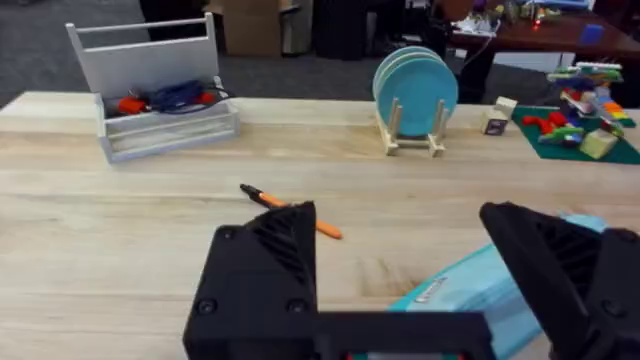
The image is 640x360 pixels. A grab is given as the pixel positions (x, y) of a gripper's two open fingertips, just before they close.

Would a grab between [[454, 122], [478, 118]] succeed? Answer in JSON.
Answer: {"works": false, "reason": "slips"}

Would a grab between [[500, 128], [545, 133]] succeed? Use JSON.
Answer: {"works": false, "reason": "finger_hits_object"}

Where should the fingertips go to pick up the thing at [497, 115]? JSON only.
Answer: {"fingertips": [[472, 121], [510, 131]]}

